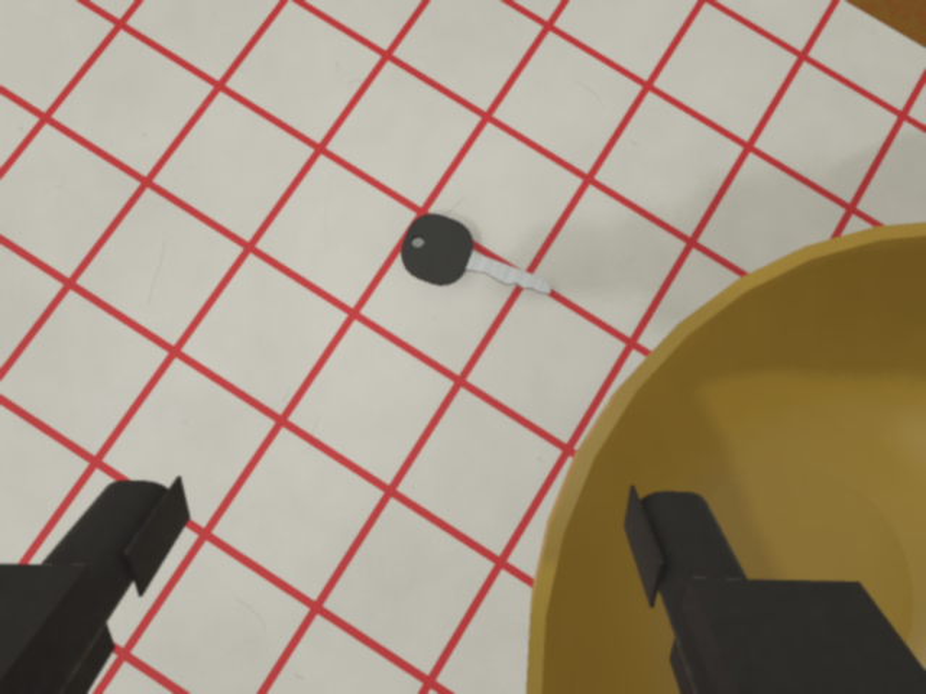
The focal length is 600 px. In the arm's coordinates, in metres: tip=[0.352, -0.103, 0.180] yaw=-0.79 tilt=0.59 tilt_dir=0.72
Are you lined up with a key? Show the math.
Key: at (455, 256)
Where the gripper would land: (420, 469)
Offset right in the picture ≈ 0.010 m
Offset up in the picture ≈ 0.068 m
Picture right, in the arm's axes = (cos(yaw), sin(yaw)) = (cos(-0.79), sin(-0.79)) = (0.704, -0.710)
Picture up, in the arm's axes = (-sin(yaw), cos(yaw)) = (0.710, 0.704)
Move = offset right × picture right + offset up × picture up = 0.010 × (0.704, -0.710) + 0.068 × (0.710, 0.704) = (0.055, 0.041) m
Target = tip + move = (0.352, -0.103) + (0.055, 0.041) = (0.407, -0.062) m
Length of the move = √(0.055² + 0.041²) = 0.069 m
Lined up (within 0.02 m)? 0.069 ≥ 0.02, so no
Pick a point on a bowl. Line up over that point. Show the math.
Bowl: at (763, 448)
Where the gripper would land: (420, 469)
Offset right in the picture ≈ 0.107 m
Offset up in the picture ≈ 0.009 m
Picture right, in the arm's axes = (cos(yaw), sin(yaw)) = (cos(-0.79), sin(-0.79)) = (0.704, -0.710)
Picture up, in the arm's axes = (-sin(yaw), cos(yaw)) = (0.710, 0.704)
Move = offset right × picture right + offset up × picture up = 0.107 × (0.704, -0.710) + 0.009 × (0.710, 0.704) = (0.082, -0.070) m
Target = tip + move = (0.352, -0.103) + (0.082, -0.070) = (0.434, -0.173) m
Length of the move = √(0.082² + (-0.070)²) = 0.108 m
Lined up already (within 0.02 m)? 0.108 ≥ 0.02, so no
